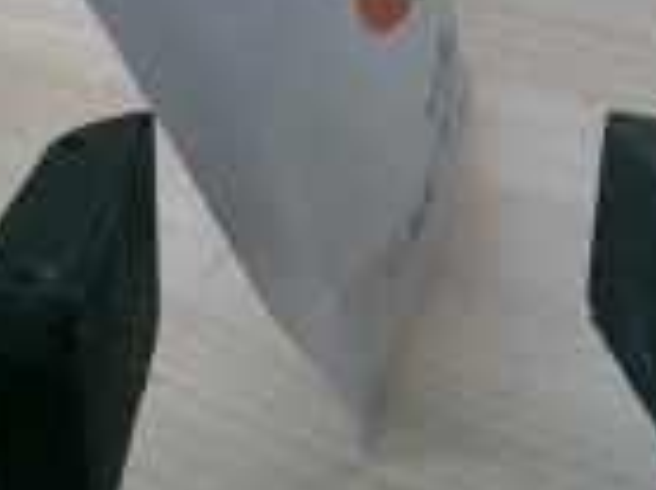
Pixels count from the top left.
1. Let me know the depth of the point at (x=479, y=341). (in millimetres)
158 millimeters
2. Distance of the point at (x=422, y=402) from the lens (millimetres)?
155 millimeters
3. How far apart, point to point, are the point at (x=257, y=388) and the point at (x=172, y=63) (millimetres)?
90 millimeters
4. Could you estimate how much farther the point at (x=257, y=388) is from the camera than the point at (x=620, y=322) (millimetres)?
64 millimeters
5. For this image, determine the depth of the point at (x=563, y=35). (in millimetres)
185 millimeters
6. Looking at this photo, what's the depth of the point at (x=87, y=16) (millimetres)?
218 millimeters
